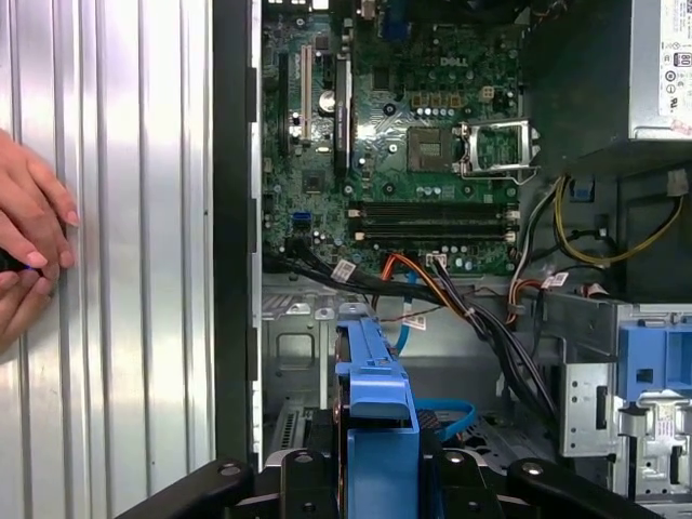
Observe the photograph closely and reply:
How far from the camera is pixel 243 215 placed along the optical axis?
249 mm

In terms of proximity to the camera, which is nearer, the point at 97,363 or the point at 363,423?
the point at 363,423

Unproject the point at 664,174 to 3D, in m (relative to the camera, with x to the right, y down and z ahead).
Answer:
(0.272, -0.076, 0.359)

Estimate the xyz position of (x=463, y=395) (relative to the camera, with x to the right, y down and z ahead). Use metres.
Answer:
(0.122, 0.133, 0.435)

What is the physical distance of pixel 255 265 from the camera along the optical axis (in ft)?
0.84

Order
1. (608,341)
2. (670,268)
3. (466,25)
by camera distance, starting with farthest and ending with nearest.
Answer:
(466,25) → (670,268) → (608,341)

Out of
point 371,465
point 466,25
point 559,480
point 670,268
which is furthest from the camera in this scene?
point 466,25

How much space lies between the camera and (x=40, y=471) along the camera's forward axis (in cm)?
42.0

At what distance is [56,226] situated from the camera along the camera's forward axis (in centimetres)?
39.0

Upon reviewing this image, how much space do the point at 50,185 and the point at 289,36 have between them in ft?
0.86

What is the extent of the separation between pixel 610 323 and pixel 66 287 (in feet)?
1.54

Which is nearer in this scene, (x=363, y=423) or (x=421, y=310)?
(x=363, y=423)

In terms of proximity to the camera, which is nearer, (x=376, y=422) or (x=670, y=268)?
(x=376, y=422)

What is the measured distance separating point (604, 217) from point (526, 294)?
12.8 centimetres

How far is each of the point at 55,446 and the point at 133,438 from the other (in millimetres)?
77

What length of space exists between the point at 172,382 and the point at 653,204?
480 mm

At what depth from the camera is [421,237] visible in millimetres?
402

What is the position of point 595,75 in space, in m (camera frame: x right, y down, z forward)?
(0.182, -0.137, 0.306)

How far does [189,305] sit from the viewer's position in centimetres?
42.2

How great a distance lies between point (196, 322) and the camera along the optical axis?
0.42 m

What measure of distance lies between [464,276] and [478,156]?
11.6cm

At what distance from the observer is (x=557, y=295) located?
334 millimetres

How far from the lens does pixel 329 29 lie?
398 millimetres
